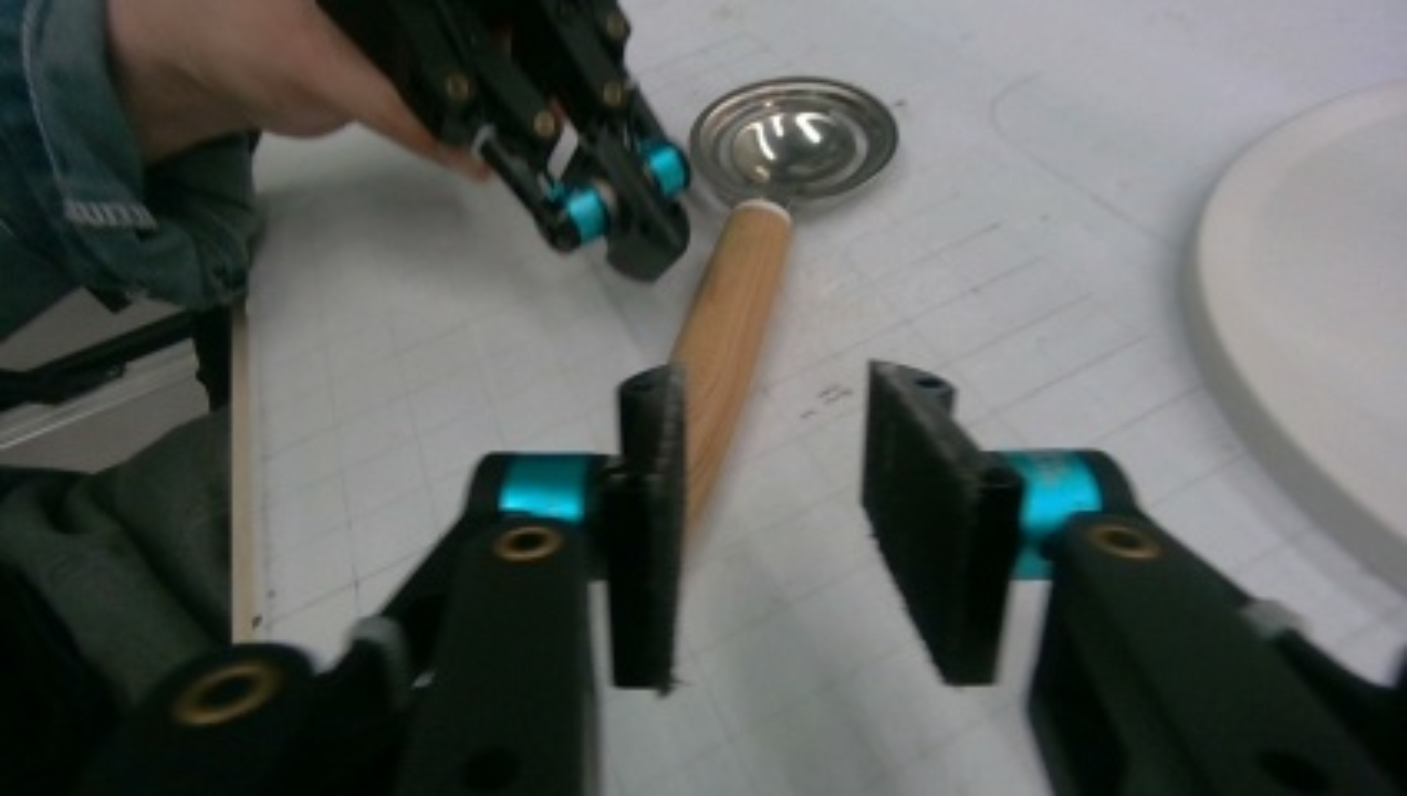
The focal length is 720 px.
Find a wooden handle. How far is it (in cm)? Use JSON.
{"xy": [725, 323], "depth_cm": 19.8}
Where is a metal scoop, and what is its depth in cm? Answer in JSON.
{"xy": [794, 140], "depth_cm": 25.8}
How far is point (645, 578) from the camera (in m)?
0.075
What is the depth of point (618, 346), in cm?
22.3
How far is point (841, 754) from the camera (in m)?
0.142
